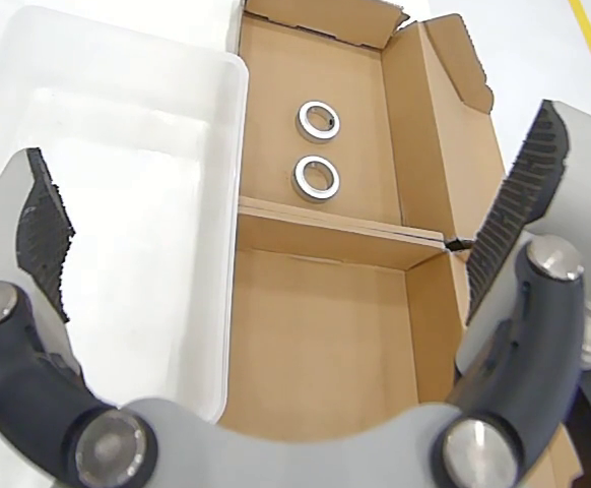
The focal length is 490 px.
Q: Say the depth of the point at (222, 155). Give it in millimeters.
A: Roughly 431mm
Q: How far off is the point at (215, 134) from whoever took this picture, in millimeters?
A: Roughly 467mm
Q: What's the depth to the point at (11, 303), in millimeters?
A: Roughly 82mm
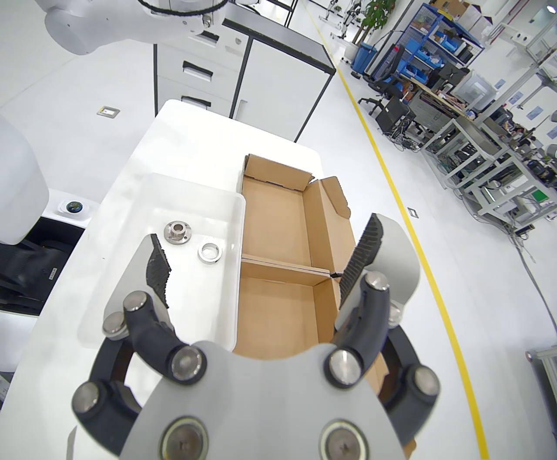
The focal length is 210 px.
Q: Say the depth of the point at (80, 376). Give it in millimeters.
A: Roughly 280mm
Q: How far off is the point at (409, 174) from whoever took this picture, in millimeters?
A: Roughly 2789mm
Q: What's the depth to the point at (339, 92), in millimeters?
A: Roughly 3677mm
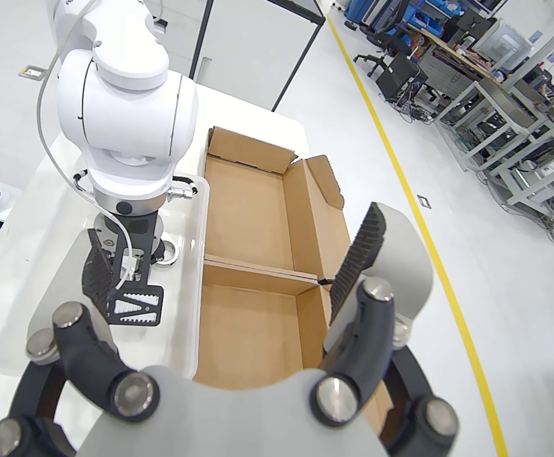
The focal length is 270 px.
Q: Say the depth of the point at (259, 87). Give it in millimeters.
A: Roughly 1044mm
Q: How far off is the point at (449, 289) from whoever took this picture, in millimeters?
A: Roughly 1958mm
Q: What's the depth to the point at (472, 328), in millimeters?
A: Roughly 1856mm
